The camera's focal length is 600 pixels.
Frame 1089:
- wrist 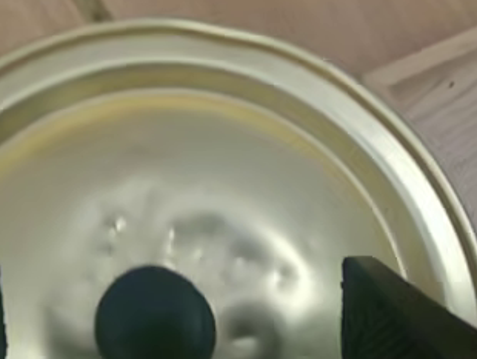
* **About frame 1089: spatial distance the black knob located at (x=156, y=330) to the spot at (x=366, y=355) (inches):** 2
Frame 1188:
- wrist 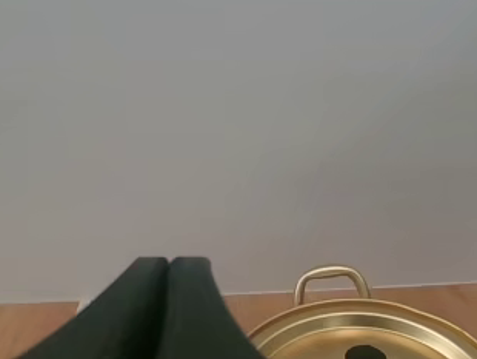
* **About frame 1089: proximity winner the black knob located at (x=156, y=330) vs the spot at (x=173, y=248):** black knob located at (x=156, y=330)
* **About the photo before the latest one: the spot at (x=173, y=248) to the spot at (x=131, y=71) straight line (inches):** 2
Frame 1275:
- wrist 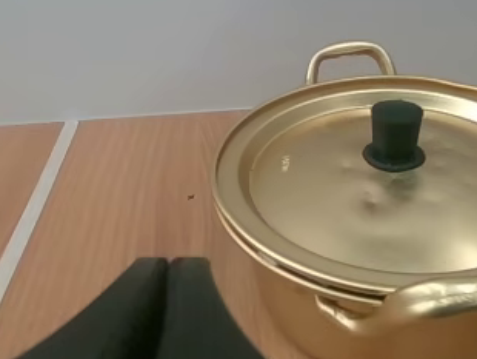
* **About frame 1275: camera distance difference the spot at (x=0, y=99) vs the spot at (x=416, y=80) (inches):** 6
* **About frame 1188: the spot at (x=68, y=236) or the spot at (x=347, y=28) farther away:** spot at (x=68, y=236)
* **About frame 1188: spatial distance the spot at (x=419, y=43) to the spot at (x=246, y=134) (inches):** 6
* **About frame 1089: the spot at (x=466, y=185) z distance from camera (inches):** 9
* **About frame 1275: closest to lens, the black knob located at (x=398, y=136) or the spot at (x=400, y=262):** spot at (x=400, y=262)
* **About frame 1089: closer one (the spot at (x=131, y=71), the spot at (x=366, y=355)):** spot at (x=366, y=355)
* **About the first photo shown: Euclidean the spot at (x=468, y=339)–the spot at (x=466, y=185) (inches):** 7
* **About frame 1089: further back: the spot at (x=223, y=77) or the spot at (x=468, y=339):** spot at (x=223, y=77)
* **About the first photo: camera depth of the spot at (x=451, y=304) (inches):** 6
